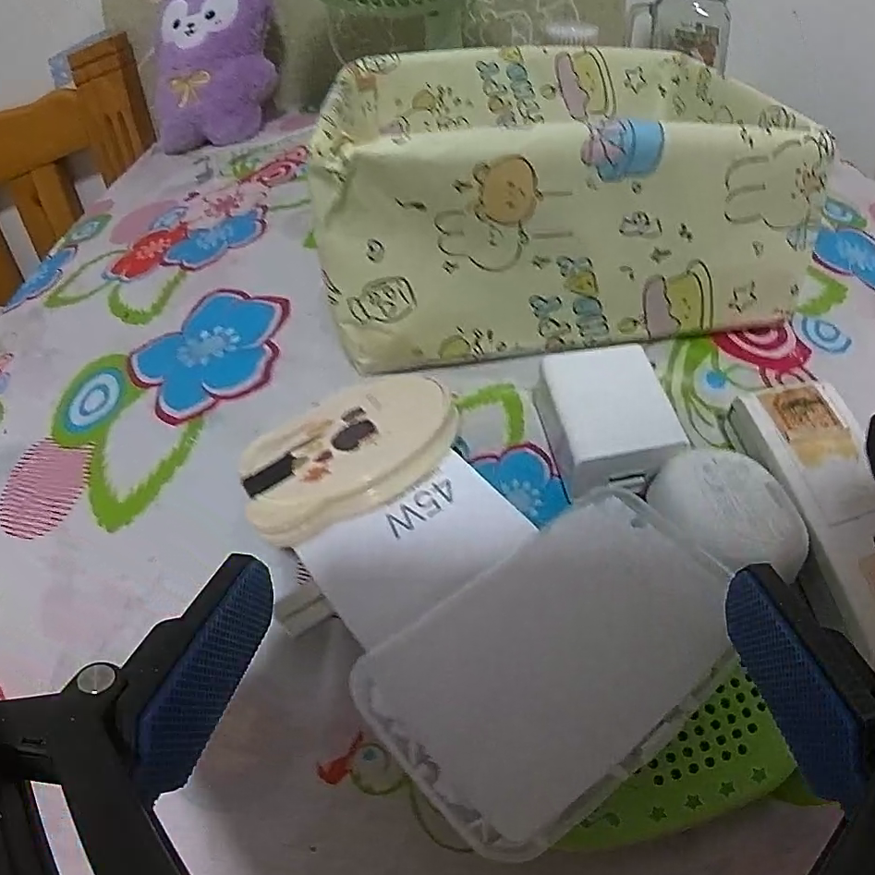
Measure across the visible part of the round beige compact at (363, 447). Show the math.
Actual span ≈ 7.3 cm
Edges: (246, 512), (453, 398)
Span in pixels = sqrt((453 - 246)^2 + (512 - 398)^2) = 236 px
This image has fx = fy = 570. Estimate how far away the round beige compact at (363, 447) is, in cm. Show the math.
Depth = focal length * actual span / span in pixels = 570 * 7.3 / 236 = 17.6 cm
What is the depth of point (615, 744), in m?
0.098
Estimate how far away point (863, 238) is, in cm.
31.3
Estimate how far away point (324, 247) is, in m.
0.180
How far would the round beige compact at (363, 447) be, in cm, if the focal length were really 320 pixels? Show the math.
Depth = focal length * actual span / span in pixels = 320 * 7.3 / 236 = 9.9 cm
